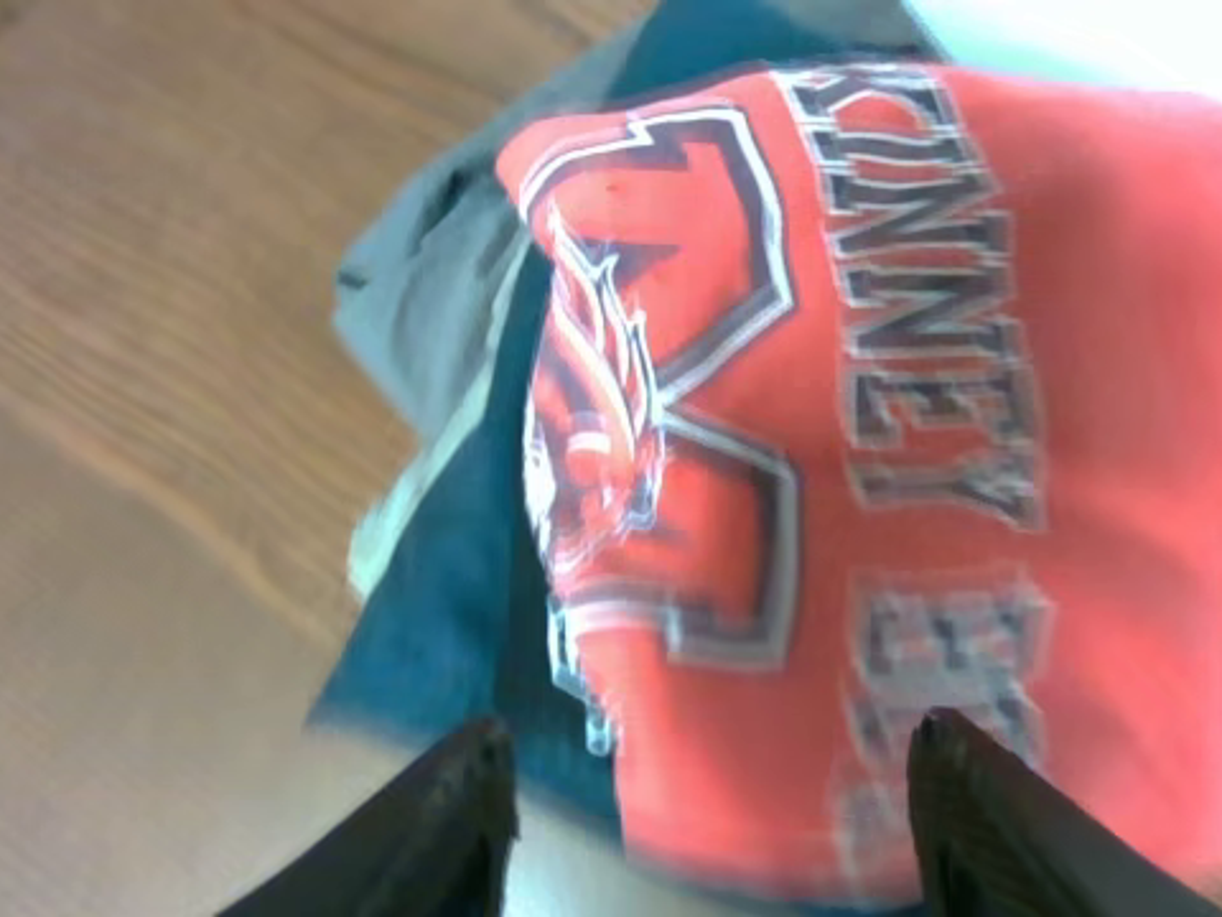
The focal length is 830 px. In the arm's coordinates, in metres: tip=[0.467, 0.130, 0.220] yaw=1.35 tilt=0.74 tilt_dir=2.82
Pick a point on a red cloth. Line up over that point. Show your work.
Red cloth: at (943, 469)
Going straight down, the gripper lands at: (668, 726)
Gap right in the image ≈ 0.066 m
Gap up in the image ≈ 0.061 m
Image right, in the arm's axes = (cos(yaw), sin(yaw)) = (cos(1.35), sin(1.35)) = (0.219, 0.976)
Image up, in the arm's axes = (-sin(yaw), cos(yaw)) = (-0.976, 0.219)
Move = gap right * image right + gap up * image up = 0.066 * (0.219, 0.976) + 0.061 * (-0.976, 0.219) = (-0.045, 0.078) m
Target = tip + move = (0.467, 0.130) + (-0.045, 0.078) = (0.422, 0.208) m
Distance to move = sqrt((-0.045)^2 + 0.078^2) = 0.090 m
Lined up already (within 0.02 m)? 0.090 >= 0.02, so no
